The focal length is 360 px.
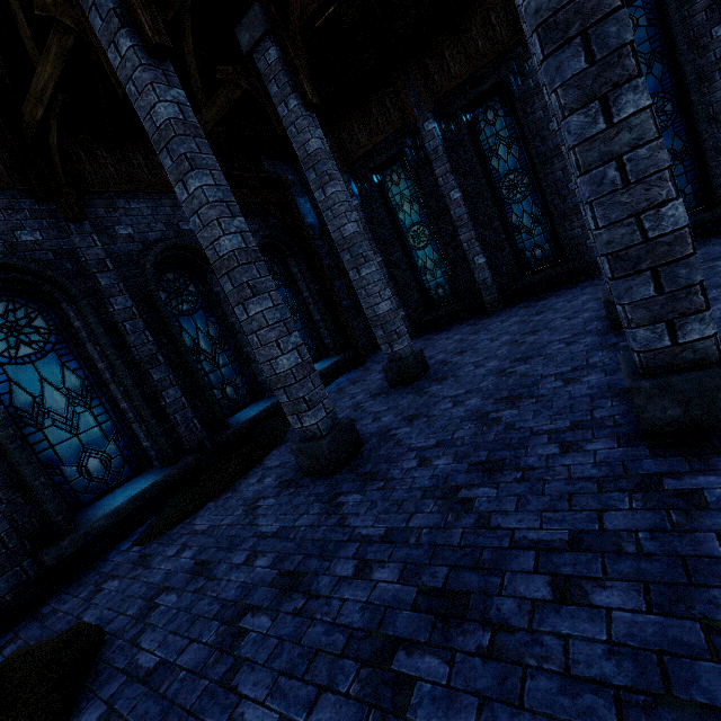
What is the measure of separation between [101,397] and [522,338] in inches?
312

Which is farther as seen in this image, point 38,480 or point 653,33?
point 653,33

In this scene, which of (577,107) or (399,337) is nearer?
(577,107)

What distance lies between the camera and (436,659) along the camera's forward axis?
2021 millimetres

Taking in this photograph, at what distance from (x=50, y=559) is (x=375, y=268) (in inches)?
268

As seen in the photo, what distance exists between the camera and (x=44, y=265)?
6.01m

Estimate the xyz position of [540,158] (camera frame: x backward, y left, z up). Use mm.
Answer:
(-9180, -4576, 5149)

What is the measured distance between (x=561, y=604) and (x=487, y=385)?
372cm

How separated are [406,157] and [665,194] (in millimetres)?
9545

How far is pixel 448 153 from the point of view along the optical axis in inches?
399

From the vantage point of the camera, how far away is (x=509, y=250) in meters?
10.2

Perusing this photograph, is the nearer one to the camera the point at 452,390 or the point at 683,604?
the point at 683,604

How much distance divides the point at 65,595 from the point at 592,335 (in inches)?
332

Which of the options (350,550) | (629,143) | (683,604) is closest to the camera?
(683,604)

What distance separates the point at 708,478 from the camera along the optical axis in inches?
93.4

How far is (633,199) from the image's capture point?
8.23ft

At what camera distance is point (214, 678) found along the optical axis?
8.34 feet

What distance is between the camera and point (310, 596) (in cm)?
290

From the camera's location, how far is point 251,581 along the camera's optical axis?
11.2 feet

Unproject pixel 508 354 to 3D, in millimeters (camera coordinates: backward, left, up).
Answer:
(-6484, -2665, 111)

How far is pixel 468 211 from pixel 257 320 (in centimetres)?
811

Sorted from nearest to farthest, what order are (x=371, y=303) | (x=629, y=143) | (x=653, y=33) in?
(x=629, y=143), (x=371, y=303), (x=653, y=33)

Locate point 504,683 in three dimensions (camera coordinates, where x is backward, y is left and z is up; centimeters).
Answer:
(-178, -71, -159)
